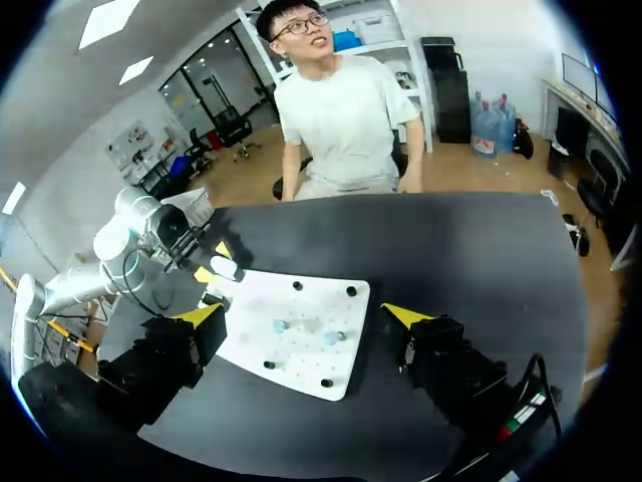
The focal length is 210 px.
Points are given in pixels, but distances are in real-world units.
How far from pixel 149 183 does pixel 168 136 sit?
47.61 inches

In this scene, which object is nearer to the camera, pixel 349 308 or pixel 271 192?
pixel 349 308

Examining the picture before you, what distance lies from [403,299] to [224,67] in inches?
178.38

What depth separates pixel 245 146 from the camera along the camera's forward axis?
309.1 centimetres

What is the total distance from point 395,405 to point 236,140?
3501mm

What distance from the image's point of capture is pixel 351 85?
0.556 meters

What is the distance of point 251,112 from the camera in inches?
140.62

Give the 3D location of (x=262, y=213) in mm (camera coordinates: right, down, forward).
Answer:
(-110, -48, 486)

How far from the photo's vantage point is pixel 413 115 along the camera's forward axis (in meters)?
0.636

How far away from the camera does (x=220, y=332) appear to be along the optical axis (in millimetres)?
91

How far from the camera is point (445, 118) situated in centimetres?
142.4

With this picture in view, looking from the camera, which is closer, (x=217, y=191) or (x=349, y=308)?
(x=349, y=308)

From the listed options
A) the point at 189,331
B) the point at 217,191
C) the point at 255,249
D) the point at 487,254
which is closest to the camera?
the point at 189,331

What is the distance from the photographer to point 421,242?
0.922 feet

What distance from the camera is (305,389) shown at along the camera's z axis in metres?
0.203

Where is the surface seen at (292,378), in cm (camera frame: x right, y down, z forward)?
(-2.1, 17.7, 21.7)

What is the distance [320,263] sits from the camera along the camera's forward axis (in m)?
0.329

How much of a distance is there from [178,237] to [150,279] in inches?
12.39

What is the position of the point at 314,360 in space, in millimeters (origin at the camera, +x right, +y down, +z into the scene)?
(6, 153, 225)

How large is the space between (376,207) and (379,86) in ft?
1.661

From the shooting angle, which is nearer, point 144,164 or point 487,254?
point 487,254

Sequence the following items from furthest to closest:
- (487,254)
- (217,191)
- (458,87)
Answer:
1. (217,191)
2. (458,87)
3. (487,254)

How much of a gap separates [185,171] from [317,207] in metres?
3.660
